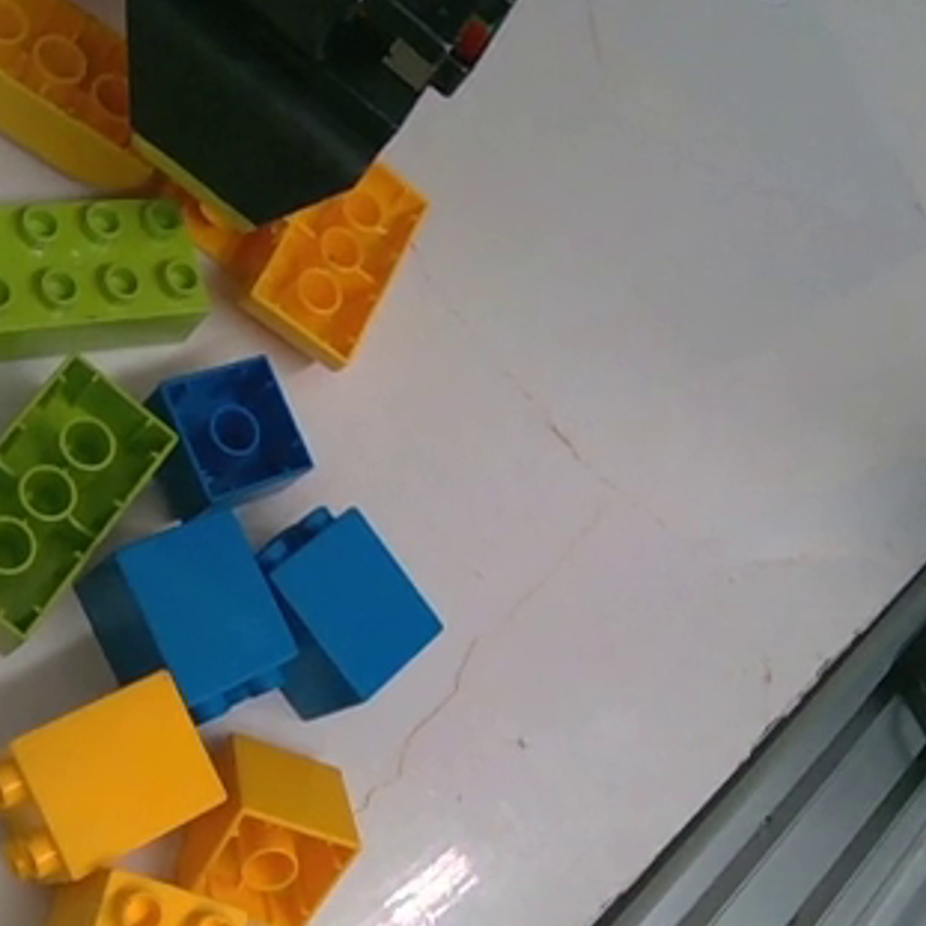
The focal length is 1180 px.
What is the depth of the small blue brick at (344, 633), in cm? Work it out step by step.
Actual span ≈ 4.4 cm
Edge pixels: (275, 537), (383, 687)
Span in the image = sqrt((383 - 275)^2 + (687 - 537)^2) = 185 px
Distance = focal length * actual span / span in the image = 1180 * 4.4 / 185 = 28.1 cm
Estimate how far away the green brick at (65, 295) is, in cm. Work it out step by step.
Actual span ≈ 3.4 cm
Edge pixels: (55, 202), (72, 350)
Span in the image = sqrt((72 - 55)^2 + (350 - 202)^2) = 149 px
Distance = focal length * actual span / span in the image = 1180 * 3.4 / 149 = 26.9 cm
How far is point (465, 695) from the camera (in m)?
0.33
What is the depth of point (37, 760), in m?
0.24
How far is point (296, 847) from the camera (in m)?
0.27
